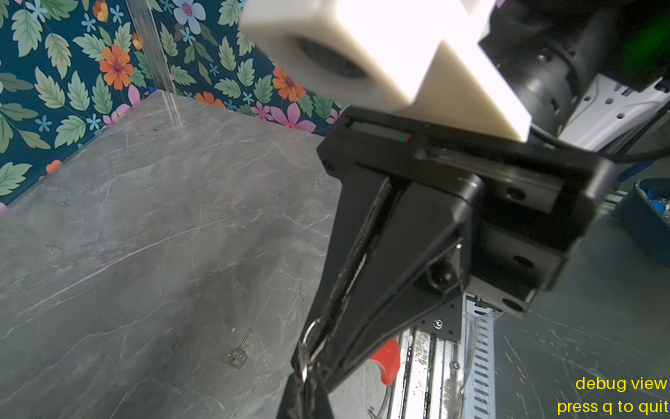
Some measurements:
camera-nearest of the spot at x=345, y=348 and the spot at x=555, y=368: spot at x=345, y=348
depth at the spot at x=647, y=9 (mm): 138
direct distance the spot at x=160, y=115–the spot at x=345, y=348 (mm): 748
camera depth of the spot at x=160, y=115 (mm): 660
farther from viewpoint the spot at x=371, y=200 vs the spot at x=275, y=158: spot at x=275, y=158
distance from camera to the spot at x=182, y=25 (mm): 661
